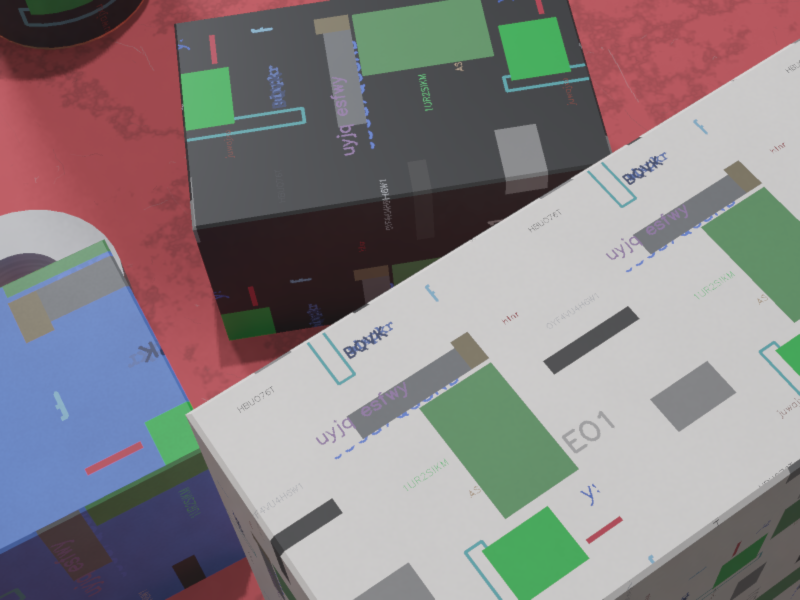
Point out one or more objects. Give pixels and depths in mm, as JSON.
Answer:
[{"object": "box", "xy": [370, 142], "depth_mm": 394}]

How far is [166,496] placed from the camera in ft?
1.135

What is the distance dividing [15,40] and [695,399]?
14.33 inches

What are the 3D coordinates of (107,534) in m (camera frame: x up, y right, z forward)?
(-0.059, -0.073, 0.346)

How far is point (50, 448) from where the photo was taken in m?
0.339

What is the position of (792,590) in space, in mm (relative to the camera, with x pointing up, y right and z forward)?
(-59, 80, 283)

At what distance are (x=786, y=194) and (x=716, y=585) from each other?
65 mm

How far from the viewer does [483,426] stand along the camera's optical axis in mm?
203

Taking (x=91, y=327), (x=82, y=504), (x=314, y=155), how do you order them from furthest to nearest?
(x=314, y=155) → (x=91, y=327) → (x=82, y=504)

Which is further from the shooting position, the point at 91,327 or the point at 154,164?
the point at 154,164

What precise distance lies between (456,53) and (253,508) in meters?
0.237

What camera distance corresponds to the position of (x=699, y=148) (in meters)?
0.226

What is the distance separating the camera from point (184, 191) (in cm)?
46.9

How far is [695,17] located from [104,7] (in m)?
0.211

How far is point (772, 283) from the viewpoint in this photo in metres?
0.212

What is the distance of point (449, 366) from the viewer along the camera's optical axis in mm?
208

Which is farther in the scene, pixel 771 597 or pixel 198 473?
pixel 198 473

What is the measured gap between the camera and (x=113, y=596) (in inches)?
14.81
